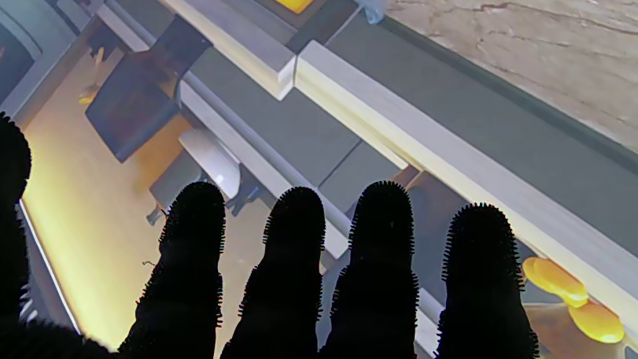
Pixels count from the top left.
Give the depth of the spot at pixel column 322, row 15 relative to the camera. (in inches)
25.1 in.
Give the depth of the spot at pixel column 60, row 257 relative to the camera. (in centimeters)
Maybe 68.6 cm.
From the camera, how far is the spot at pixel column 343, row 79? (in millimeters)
That's 592 mm.
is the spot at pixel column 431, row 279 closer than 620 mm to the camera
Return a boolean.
true
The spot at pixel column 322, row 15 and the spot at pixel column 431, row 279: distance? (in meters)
Looks like 0.399 m.
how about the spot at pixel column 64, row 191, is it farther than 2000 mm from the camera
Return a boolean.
false
